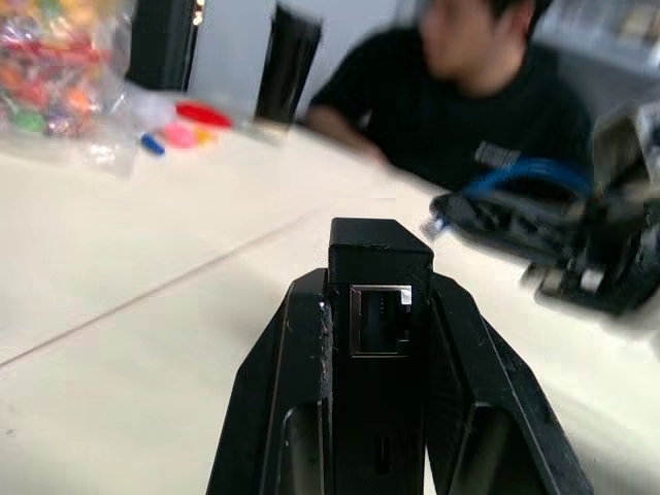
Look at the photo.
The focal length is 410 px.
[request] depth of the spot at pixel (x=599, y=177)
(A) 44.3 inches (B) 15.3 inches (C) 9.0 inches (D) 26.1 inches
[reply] (C)
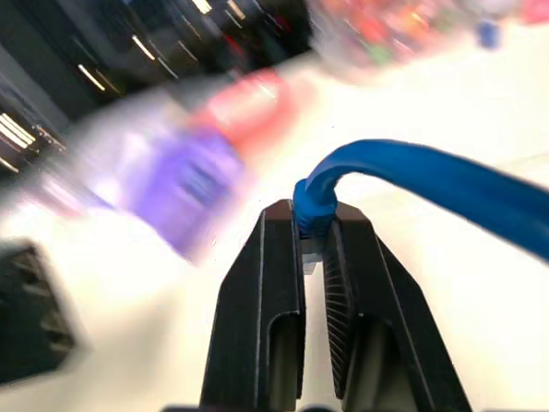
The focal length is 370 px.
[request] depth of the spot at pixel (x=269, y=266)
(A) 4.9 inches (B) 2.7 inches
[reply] (B)
